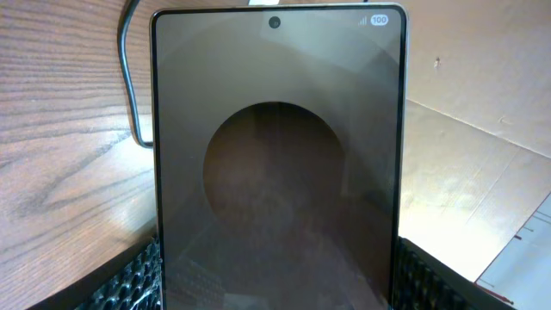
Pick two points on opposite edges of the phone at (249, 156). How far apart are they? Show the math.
Real size ≈ 7.5 cm
Edges: (155, 156), (400, 156)
Apparent size = 400 - 155 = 245 px
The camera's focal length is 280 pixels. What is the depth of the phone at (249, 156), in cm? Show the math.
Distance from the camera = focal length * real size / apparent size = 280 * 7.5 / 245 = 8.6 cm
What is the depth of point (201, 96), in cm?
8.4
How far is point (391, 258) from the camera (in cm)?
8.8
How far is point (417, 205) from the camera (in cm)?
81.4
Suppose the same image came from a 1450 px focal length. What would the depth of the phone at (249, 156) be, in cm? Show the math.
Distance from the camera = focal length * real size / apparent size = 1450 * 7.5 / 245 = 44.4 cm
